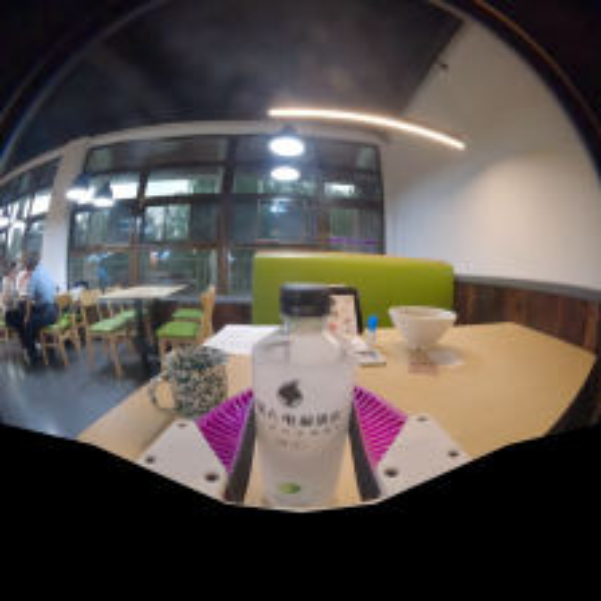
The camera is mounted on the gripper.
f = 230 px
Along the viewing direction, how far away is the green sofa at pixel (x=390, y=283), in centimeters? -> Looks like 141.0 cm.
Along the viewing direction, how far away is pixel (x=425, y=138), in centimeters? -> Looks like 178.8 cm.
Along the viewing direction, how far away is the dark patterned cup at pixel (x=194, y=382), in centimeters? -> Looks like 25.1 cm.
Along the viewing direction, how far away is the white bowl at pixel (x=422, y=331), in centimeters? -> Looks like 54.5 cm.
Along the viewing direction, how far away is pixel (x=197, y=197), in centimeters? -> Looks like 305.0 cm.
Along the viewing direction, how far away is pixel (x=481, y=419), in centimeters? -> Looks like 23.2 cm.
